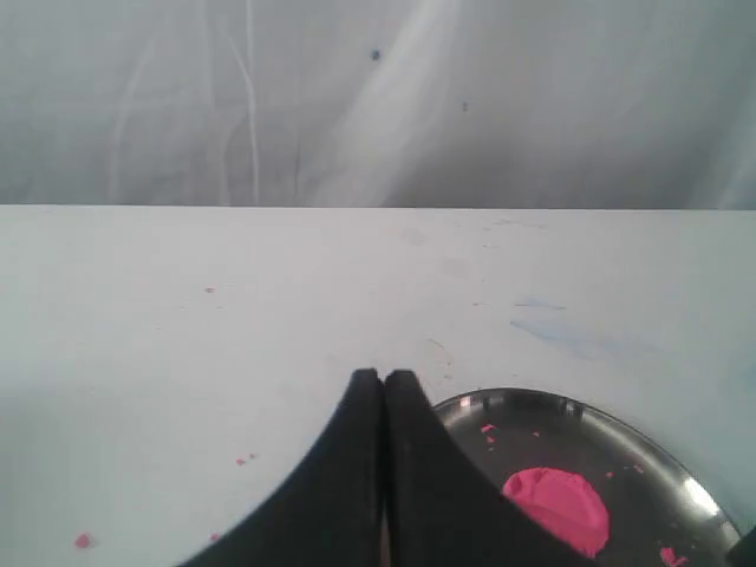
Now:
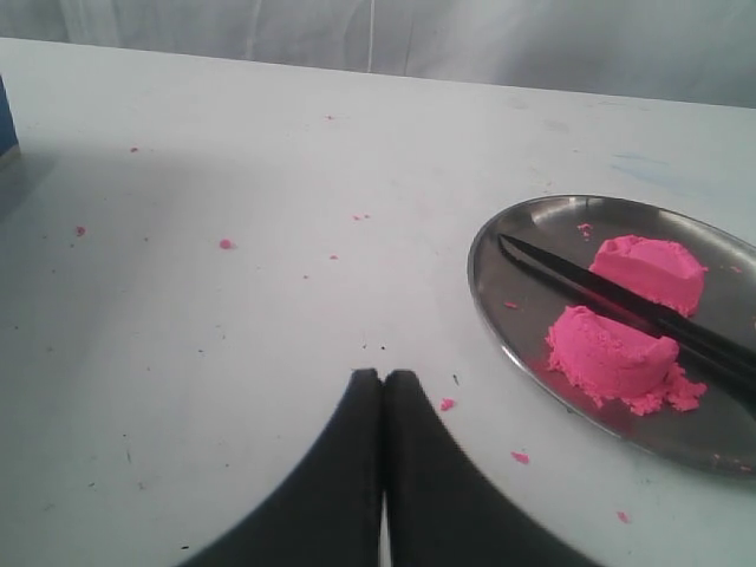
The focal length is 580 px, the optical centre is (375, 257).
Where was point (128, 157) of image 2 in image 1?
out of view
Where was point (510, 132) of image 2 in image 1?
[406, 283]
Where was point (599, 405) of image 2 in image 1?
out of view
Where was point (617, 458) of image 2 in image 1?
out of view
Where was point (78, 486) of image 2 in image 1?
out of view
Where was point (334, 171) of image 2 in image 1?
[216, 386]
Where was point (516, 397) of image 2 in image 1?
out of view
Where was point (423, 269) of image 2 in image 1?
hidden
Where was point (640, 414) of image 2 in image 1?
out of view
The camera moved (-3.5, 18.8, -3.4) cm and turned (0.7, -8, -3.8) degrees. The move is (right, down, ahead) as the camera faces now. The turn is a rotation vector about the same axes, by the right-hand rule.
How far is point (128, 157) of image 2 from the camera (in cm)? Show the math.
In image 1: out of view, so can't triangulate
Depth by eye ~ 50.5 cm
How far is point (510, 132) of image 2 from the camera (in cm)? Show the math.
In image 1: (406, 283)
Lens distortion: small
With the camera's turn undone = (406, 283) rotated by (-0.7, 8, 3.8) degrees = (486, 295)
Parallax in y = 295 - 132 = 163 px
Pixels from centre = 295 - 257 = 38 px
Depth = (focal length * move down - pixels from centre * move ahead) / parallax = (580 * 18.8 - 38 * (-3.4)) / 163 = (10904 - (-129.2)) / 163 = 11033.2 / 163 = 67.7 cm
